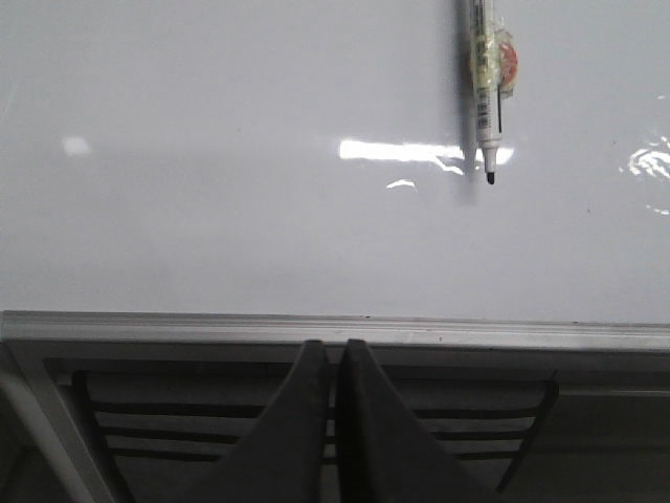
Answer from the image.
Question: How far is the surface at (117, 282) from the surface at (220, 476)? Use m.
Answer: 0.287

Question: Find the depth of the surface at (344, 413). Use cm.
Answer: 9.7

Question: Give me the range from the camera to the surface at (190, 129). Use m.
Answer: 0.316

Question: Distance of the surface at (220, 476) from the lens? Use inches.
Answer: 2.6

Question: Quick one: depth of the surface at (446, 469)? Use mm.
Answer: 69

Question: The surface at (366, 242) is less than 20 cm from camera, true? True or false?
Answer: false

